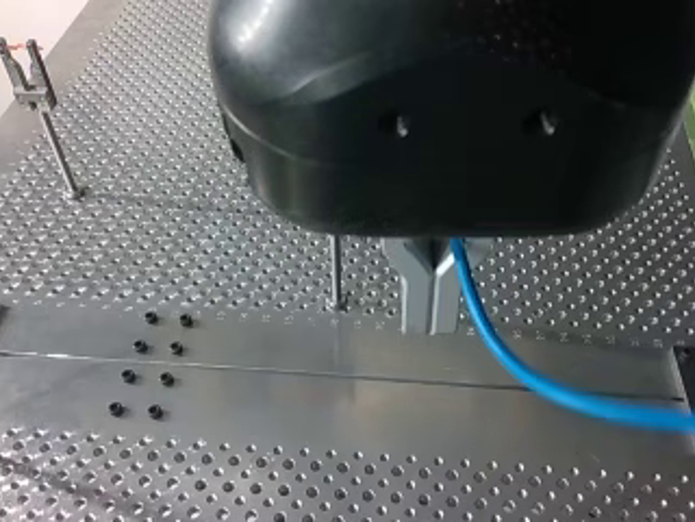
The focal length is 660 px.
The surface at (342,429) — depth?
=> About 51 cm from the camera.
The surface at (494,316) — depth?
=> About 58 cm from the camera.
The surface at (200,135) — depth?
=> About 76 cm from the camera.
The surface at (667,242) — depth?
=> About 64 cm from the camera.
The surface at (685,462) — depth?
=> About 48 cm from the camera.
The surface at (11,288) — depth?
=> About 61 cm from the camera.
